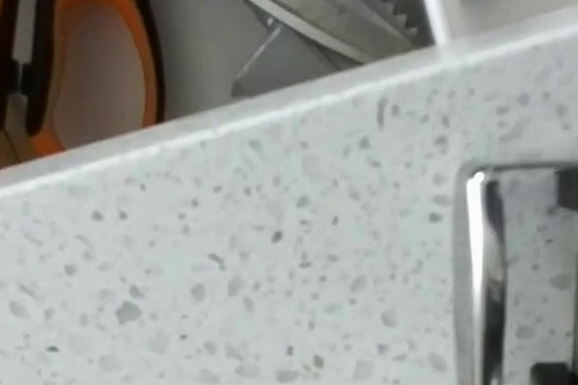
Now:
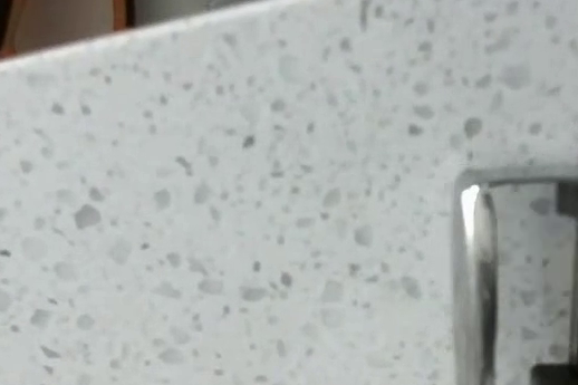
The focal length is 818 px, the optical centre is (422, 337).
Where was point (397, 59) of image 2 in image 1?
[416, 153]
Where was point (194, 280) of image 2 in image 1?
[231, 366]
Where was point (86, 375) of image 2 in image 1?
out of view
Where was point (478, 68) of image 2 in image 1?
[493, 157]
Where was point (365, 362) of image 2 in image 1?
out of view
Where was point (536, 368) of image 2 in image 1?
on the gripper
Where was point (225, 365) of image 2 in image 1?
out of view
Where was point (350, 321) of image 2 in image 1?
out of view
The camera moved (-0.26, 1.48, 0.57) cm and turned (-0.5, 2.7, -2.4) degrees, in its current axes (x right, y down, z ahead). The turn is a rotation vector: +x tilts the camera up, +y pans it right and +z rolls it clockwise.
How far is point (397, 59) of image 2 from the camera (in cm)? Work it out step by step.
Match in image 1: (416, 153)
Lens distortion: small
Without the rotation = (416, 153) rotated by (0.5, -2.7, 2.4) degrees = (385, 144)
Disparity in y = 144 - 59 = 85 px
Pixels from centre = 144 - 337 = -193 px
Depth = (focal length · move down - pixels from centre · move ahead) / disparity = (818 · 1.48 - (-193) · 0.57) / 85 = (1210.64 - (-110.01)) / 85 = 1320.65 / 85 = 15.5 cm
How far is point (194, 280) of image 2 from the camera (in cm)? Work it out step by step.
Match in image 1: (231, 366)
Lens distortion: small
Without the rotation = (231, 366) rotated by (0.5, -2.7, 2.4) degrees = (189, 350)
Disparity in y = 350 - 280 = 70 px
Pixels from centre = 350 - 337 = 13 px
Depth = (focal length · move down - pixels from centre · move ahead) / disparity = (818 · 1.48 - 13 · 0.57) / 70 = (1210.64 - 7.41) / 70 = 1203.23 / 70 = 17.2 cm
